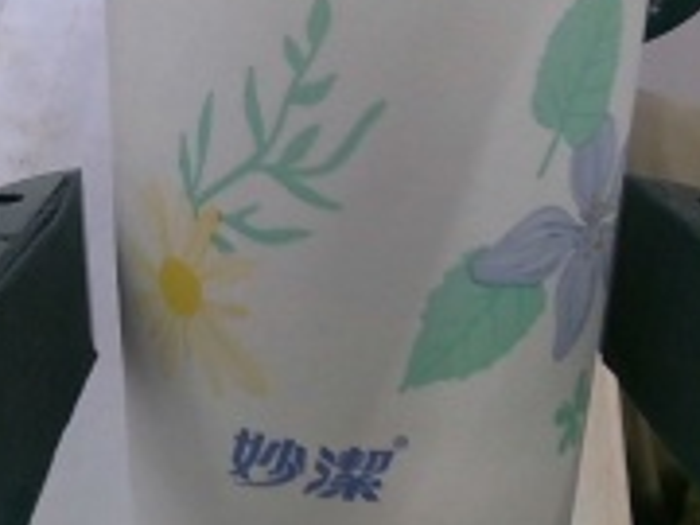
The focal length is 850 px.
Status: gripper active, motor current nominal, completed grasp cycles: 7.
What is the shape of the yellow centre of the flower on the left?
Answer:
The yellow centre is roughly oval.
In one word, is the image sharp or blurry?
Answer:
Blurry
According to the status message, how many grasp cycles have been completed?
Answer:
7 grasp cycles
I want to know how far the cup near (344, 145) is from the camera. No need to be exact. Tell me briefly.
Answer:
Approximately 7 cm.
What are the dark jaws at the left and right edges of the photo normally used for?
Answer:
Gripping and holding objects.
